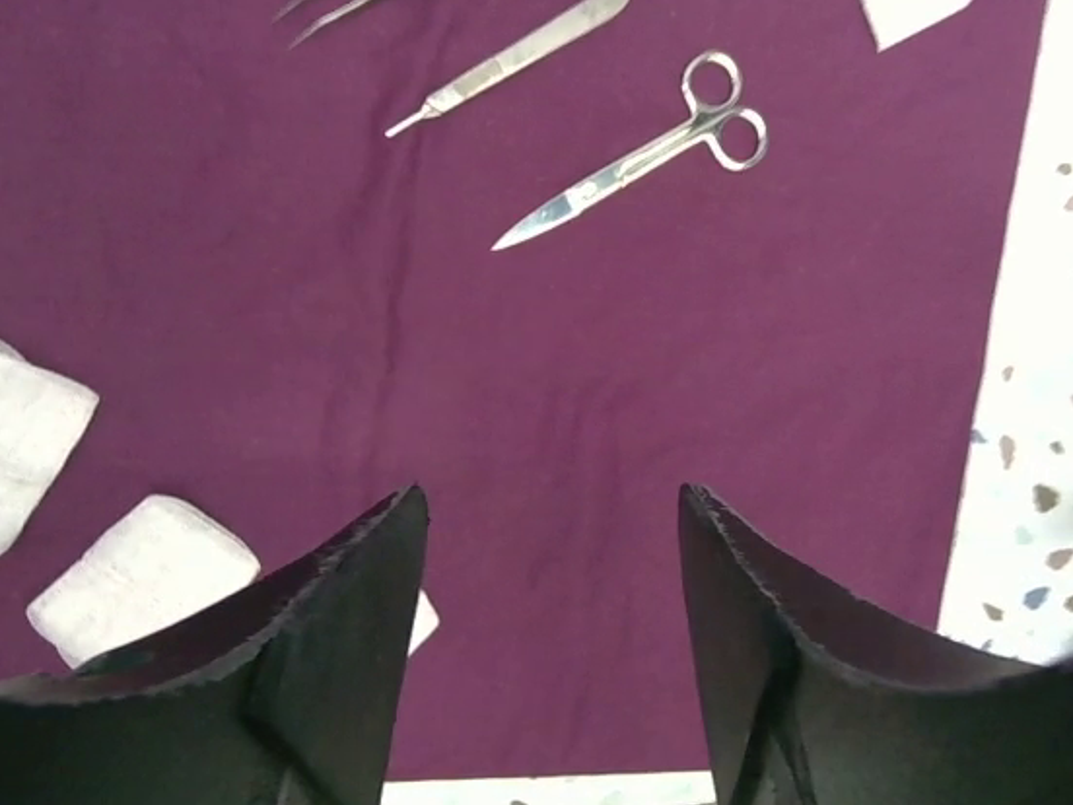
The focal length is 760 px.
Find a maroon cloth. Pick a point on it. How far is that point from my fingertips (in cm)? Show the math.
Where the fingertips would meet: at (553, 493), depth ≈ 14.8 cm
Maroon cloth: at (201, 236), depth ≈ 27.6 cm
Ahead = object depth − fingertip depth = 27.6 − 14.8 = 12.8 cm
Right of the fingertips ≈ -13.7 cm
Down from the fingertips ≈ -7.3 cm
Distance = √(ahead² + right² + down²) = √(12.8² + (-13.7)² + (-7.3)²) = 20.1 cm
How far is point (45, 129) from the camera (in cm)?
25.8
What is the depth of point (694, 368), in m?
0.342
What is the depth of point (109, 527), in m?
0.273
